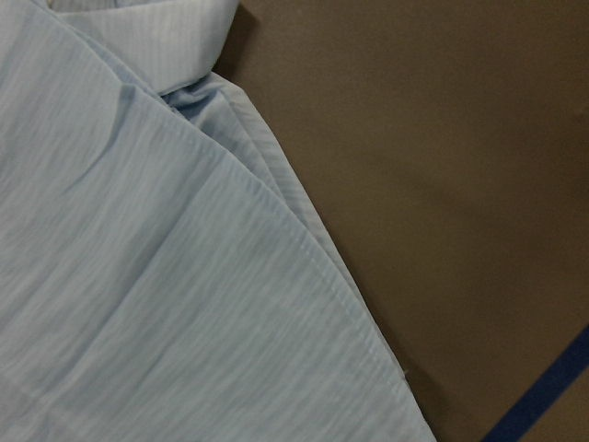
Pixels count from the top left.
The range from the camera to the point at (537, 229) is 17.1 cm.
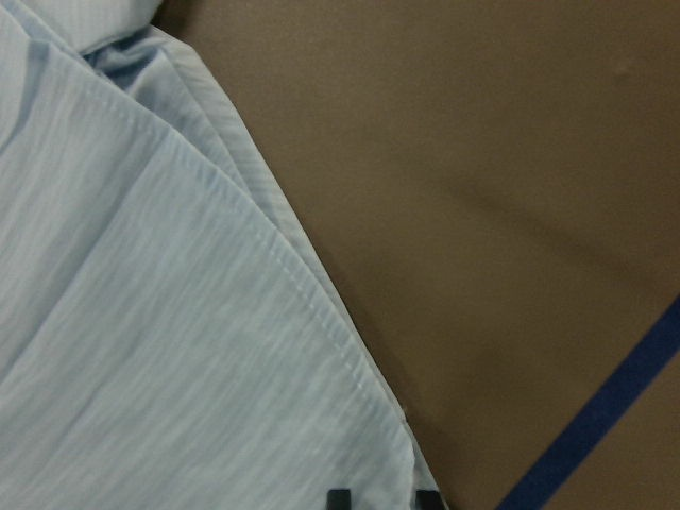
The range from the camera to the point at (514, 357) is 15.4 cm.
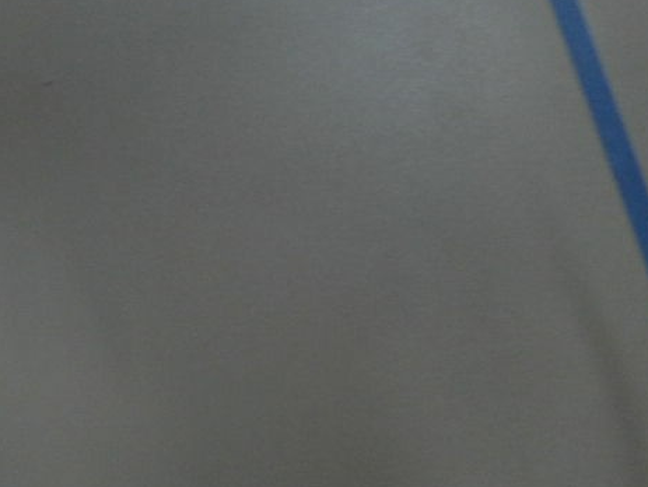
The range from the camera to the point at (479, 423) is 24.5 cm.
